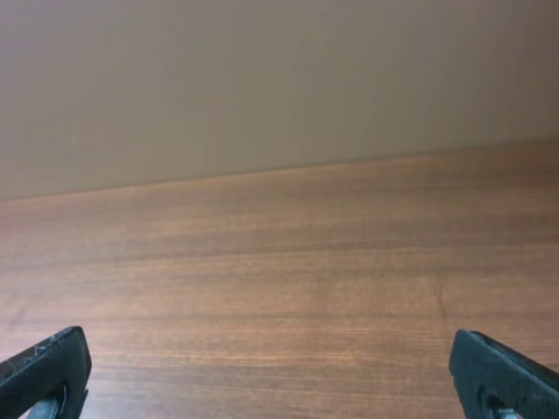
(1) camera distance: point (235, 44) less than point (517, 281)? (Y/N)
Solution: N
(2) From the camera, how far is point (479, 311)?
Solution: ~12.3in
(3) How far back from the lens is point (242, 373)?
Solution: ~11.8in
(4) Depth reading at point (122, 336)?
Solution: ~14.1in
(5) How far is point (297, 290) from me, looking through this camera?
Solution: ~14.6in
